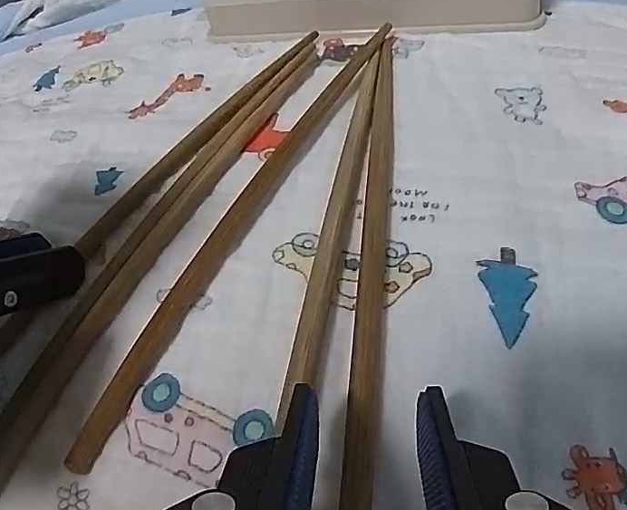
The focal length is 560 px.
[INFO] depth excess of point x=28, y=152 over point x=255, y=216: 7.7 centimeters
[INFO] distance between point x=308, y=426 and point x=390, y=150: 12.3 centimeters
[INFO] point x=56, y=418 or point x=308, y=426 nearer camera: point x=308, y=426
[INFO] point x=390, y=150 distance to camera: 20.2 centimeters
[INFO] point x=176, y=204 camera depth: 20.8 centimeters
